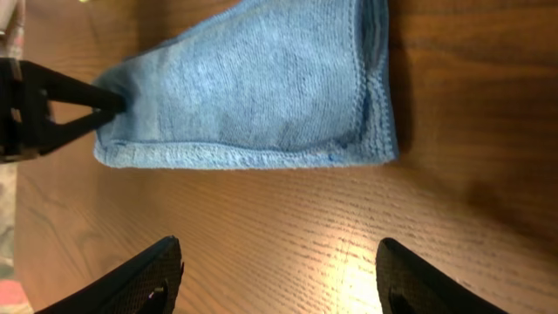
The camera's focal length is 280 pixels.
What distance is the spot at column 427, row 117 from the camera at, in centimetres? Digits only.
12.1
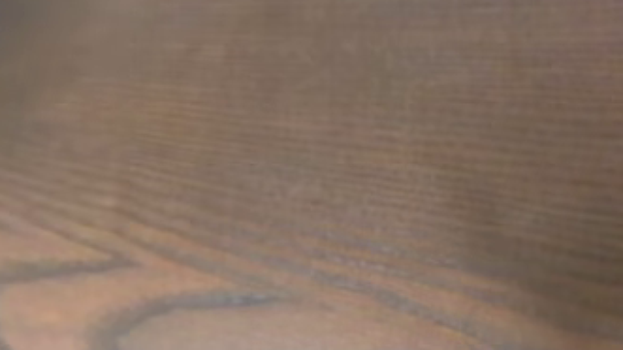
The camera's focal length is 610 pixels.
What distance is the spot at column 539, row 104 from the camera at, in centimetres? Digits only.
26.5
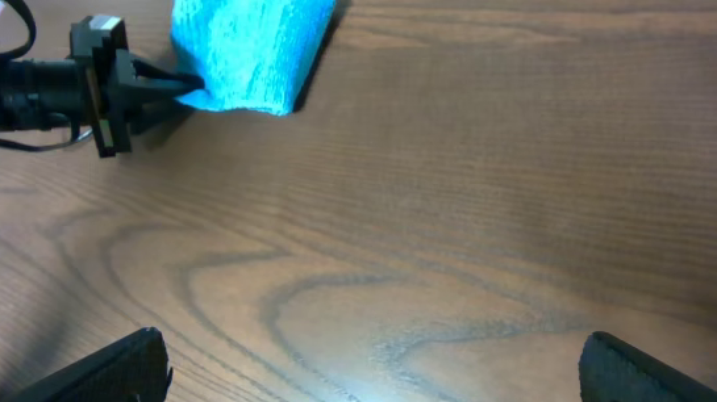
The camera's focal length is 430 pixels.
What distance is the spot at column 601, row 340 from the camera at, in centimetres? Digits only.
8.5
